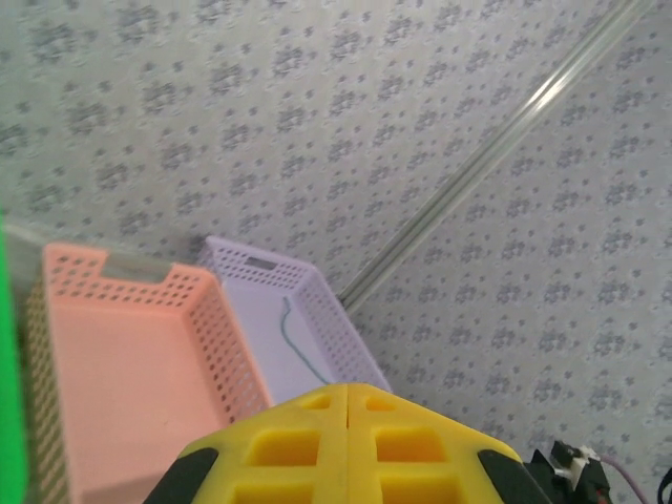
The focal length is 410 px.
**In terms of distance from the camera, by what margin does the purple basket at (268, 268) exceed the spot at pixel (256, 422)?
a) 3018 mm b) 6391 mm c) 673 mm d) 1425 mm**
c) 673 mm

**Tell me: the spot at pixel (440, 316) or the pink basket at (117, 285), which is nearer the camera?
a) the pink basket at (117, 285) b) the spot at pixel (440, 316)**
a) the pink basket at (117, 285)

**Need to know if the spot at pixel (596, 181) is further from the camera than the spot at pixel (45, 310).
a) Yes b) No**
a) Yes

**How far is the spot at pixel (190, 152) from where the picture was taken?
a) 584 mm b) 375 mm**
a) 584 mm

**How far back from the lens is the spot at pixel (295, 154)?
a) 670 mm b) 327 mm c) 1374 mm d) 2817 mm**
a) 670 mm

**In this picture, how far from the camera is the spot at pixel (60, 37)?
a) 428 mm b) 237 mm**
a) 428 mm

